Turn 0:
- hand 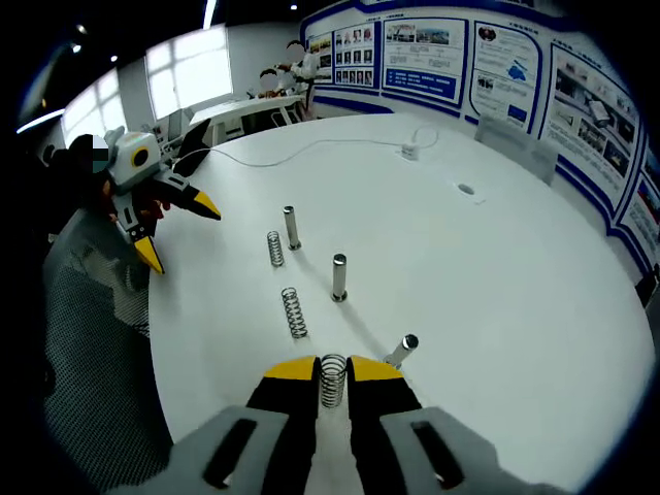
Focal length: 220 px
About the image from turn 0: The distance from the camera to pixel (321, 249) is 27.6 centimeters.
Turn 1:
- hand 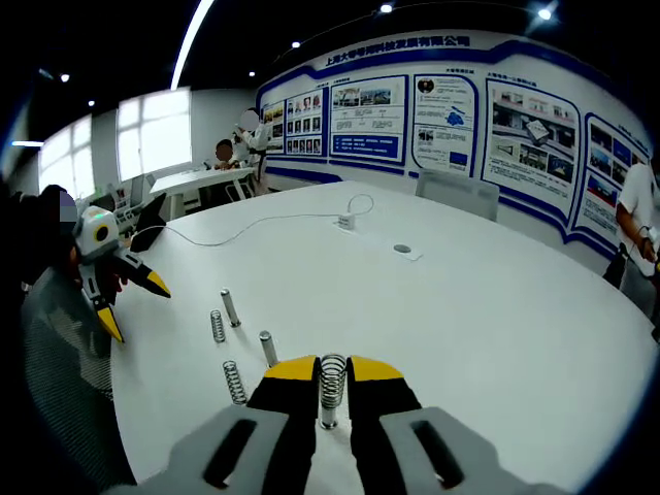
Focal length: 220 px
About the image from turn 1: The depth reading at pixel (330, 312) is 30.4 centimeters.
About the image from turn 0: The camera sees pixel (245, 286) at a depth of 23.7 centimeters.
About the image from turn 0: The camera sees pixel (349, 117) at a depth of 83.8 centimeters.
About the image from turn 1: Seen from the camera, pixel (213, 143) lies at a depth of 358.5 centimeters.
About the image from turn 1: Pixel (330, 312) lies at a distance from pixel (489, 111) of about 210.7 centimeters.
